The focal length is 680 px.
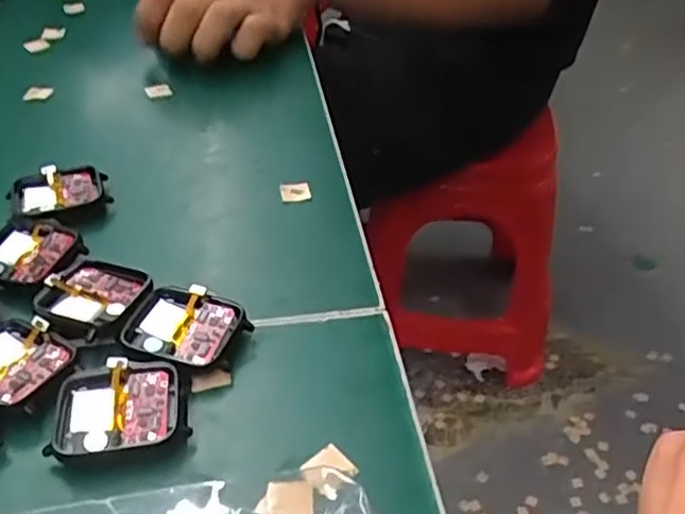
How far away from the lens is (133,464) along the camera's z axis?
229 millimetres

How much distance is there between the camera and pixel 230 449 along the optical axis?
0.787ft

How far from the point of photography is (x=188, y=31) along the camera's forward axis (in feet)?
1.459

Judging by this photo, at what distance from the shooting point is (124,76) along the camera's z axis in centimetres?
48.9

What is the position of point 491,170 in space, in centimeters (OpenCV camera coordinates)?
(21.8, -12.7, 99.1)

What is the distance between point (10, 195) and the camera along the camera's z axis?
34.0cm

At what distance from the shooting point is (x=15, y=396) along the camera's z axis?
244 mm

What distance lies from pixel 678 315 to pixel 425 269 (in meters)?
0.657

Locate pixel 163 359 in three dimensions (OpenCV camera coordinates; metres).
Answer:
(-0.068, 0.039, 0.256)

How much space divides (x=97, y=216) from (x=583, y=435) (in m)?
1.018

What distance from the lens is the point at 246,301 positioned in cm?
66.9

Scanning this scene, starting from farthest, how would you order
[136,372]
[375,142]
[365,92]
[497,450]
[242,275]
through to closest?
[497,450]
[375,142]
[365,92]
[242,275]
[136,372]

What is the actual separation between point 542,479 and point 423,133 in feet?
1.931

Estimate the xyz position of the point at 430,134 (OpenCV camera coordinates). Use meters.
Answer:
(0.118, -0.165, 0.907)

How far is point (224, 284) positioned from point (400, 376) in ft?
1.360

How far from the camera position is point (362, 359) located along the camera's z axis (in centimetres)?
27.6

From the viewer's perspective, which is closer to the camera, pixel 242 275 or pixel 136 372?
pixel 136 372

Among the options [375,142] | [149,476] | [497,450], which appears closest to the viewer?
[149,476]

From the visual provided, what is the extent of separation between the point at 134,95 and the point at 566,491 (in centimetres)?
90.6

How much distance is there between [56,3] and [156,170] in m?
0.159

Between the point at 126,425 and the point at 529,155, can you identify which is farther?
the point at 529,155

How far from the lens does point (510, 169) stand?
99.8 centimetres

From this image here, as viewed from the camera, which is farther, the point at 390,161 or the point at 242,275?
the point at 390,161
